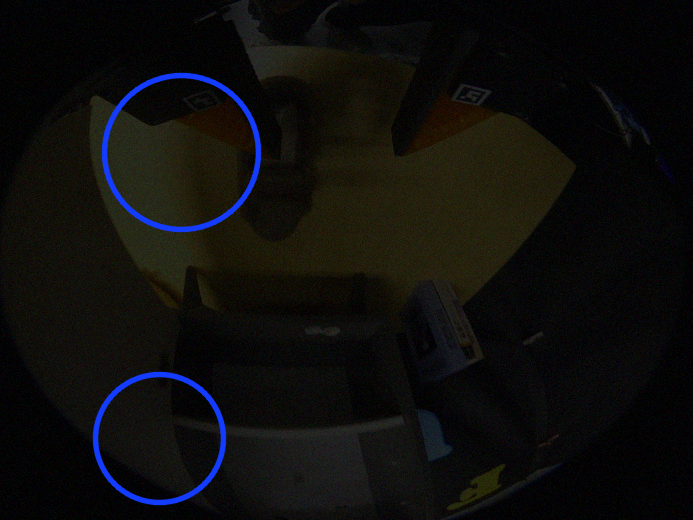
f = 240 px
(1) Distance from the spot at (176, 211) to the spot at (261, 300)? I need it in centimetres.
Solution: The Euclidean distance from the spot at (261, 300) to the spot at (176, 211) measures 27.7 cm.
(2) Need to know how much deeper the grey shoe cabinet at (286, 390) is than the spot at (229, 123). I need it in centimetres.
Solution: Taking the spot at (229, 123) as the reference, the grey shoe cabinet at (286, 390) is farther away by 38.5 cm.
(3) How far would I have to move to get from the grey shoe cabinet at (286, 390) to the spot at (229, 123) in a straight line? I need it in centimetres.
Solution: As the crow flies, the grey shoe cabinet at (286, 390) to the spot at (229, 123) is 58.4 cm.
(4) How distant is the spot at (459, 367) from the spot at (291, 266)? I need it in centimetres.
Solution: The actual distance between the spot at (291, 266) and the spot at (459, 367) is close to 37.7 cm.
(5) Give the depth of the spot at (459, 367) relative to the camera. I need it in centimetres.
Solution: The camera is separated from the spot at (459, 367) by 36.0 cm.
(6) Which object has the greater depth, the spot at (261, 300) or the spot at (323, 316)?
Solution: Of the spot at (261, 300) and the spot at (323, 316), the one sitting further away is the spot at (261, 300).
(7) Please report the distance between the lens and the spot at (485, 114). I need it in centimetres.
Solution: In this image, the depth of the spot at (485, 114) is roughly 7.7 cm.
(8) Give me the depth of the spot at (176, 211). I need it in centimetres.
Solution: The spot at (176, 211) has a depth from the camera of 27.2 cm.
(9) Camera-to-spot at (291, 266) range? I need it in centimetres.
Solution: The spot at (291, 266) is at a depth of 40.6 cm.
